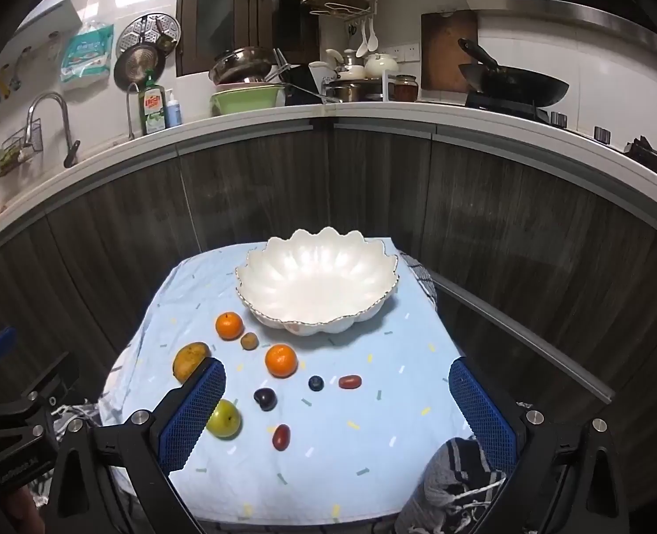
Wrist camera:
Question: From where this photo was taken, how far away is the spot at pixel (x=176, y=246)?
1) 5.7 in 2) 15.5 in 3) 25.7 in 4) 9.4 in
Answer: 3

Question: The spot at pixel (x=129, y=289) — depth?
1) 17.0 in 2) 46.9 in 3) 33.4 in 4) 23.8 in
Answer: 4

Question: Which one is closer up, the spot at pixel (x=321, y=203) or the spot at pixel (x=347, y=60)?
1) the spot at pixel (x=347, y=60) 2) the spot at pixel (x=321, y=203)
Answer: 2

